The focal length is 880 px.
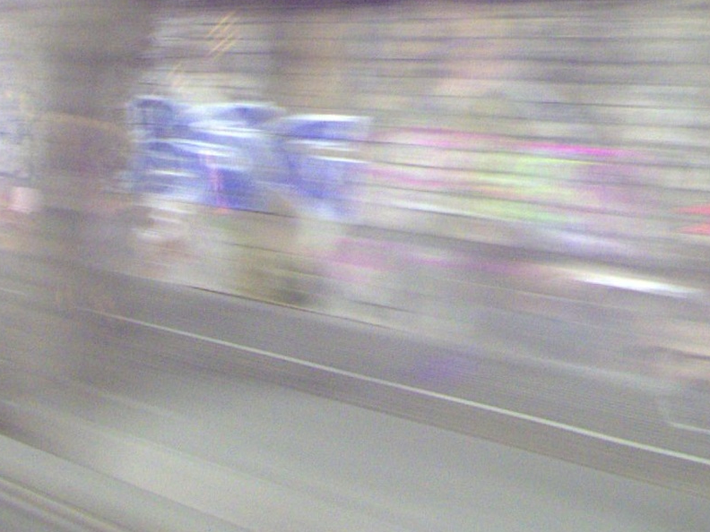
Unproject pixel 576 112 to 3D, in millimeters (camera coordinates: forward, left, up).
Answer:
(8687, -2233, 1479)

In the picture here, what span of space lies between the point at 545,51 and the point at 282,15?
3635mm

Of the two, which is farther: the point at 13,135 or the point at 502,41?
the point at 502,41

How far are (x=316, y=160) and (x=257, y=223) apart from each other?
1064 mm

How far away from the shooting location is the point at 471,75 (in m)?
9.40

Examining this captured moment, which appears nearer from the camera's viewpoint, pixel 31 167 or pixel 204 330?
pixel 31 167

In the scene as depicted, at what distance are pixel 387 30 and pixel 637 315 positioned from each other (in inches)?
167

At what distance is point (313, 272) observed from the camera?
10.4 m

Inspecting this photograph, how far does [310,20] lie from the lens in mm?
10727

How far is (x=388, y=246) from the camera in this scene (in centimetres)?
984

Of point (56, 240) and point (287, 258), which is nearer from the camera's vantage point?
point (56, 240)

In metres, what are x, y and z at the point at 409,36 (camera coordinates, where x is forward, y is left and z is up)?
(9.85, -0.62, 2.49)

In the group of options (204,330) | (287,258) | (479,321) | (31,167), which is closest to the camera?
(31,167)

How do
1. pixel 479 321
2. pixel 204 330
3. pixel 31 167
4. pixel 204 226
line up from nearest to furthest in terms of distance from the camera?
pixel 31 167, pixel 204 330, pixel 479 321, pixel 204 226

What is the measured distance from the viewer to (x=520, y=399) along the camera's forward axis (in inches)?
272

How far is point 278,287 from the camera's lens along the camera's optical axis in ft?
35.3

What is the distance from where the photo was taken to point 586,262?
856 centimetres

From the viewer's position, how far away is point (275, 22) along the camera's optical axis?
11.0m

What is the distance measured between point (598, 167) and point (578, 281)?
1105 millimetres

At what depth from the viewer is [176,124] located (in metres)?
12.0

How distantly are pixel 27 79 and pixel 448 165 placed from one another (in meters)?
6.57

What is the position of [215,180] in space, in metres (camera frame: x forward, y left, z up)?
(11.58, 1.78, 1.06)

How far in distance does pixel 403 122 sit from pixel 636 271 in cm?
315
